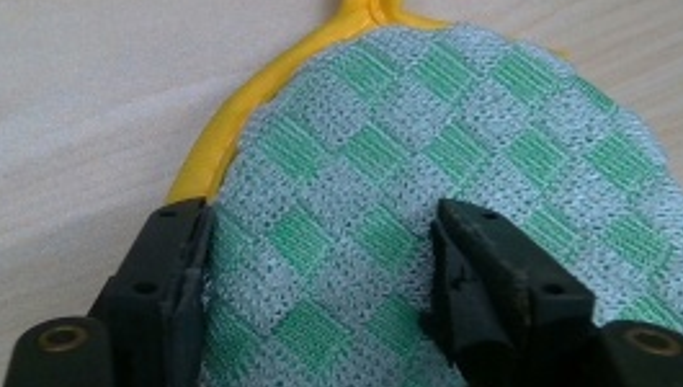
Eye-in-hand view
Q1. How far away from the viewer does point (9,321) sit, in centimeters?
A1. About 11.2 centimeters.

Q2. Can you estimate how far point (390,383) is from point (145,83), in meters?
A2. About 0.089 meters.

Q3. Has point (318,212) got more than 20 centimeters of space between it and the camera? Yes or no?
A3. No.

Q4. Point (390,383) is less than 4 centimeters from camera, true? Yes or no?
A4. No.

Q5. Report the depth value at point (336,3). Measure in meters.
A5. About 0.148 meters.

